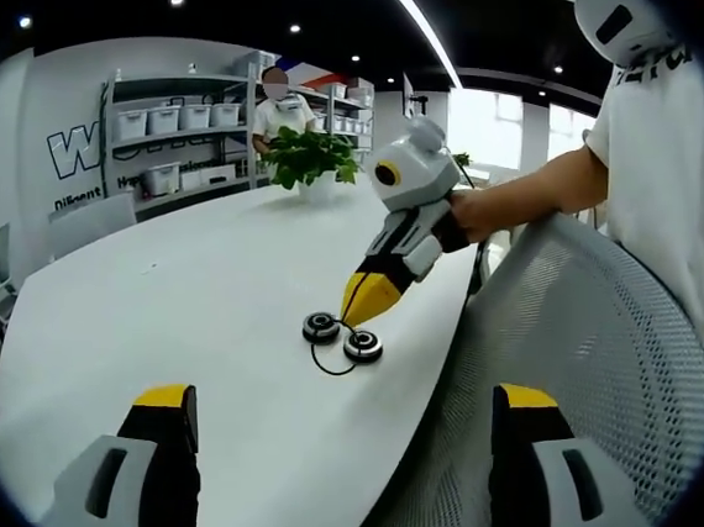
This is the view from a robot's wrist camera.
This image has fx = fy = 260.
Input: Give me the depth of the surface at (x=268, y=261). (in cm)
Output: About 49.7 cm.
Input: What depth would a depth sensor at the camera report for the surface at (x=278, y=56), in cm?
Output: It's about 286.2 cm away.
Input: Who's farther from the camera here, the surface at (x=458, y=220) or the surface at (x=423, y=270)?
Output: The surface at (x=458, y=220) is farther.
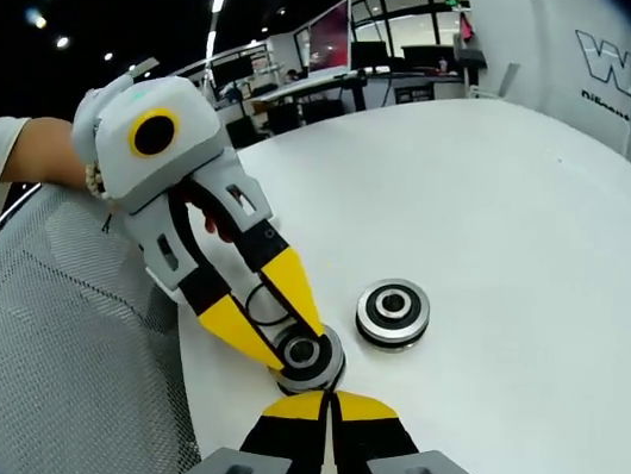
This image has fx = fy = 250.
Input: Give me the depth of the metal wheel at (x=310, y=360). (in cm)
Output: About 11.7 cm.
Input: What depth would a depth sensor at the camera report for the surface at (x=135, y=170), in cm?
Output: It's about 10.8 cm away.
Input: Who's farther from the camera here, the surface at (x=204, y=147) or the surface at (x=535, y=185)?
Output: The surface at (x=535, y=185) is farther.
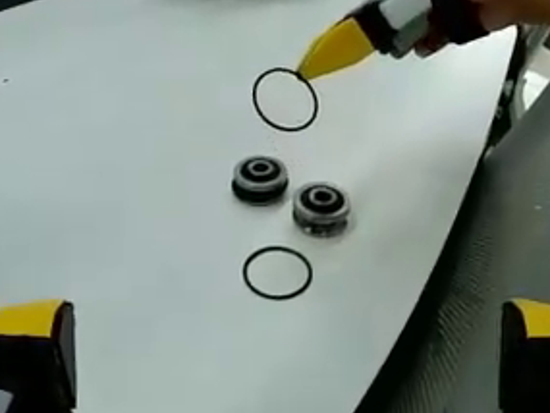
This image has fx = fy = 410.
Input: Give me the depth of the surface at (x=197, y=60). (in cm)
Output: About 54.1 cm.
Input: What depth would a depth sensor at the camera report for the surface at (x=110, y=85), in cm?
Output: It's about 47.4 cm away.
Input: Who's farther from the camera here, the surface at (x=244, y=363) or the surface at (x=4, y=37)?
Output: The surface at (x=4, y=37) is farther.
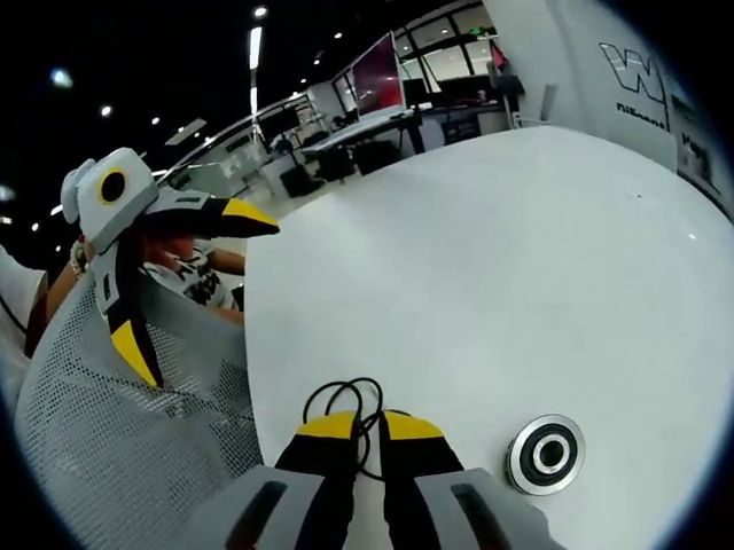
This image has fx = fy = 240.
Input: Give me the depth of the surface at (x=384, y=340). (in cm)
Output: About 17.4 cm.
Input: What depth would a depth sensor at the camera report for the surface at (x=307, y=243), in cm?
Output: It's about 33.6 cm away.
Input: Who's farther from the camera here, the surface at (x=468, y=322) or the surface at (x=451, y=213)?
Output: The surface at (x=451, y=213) is farther.
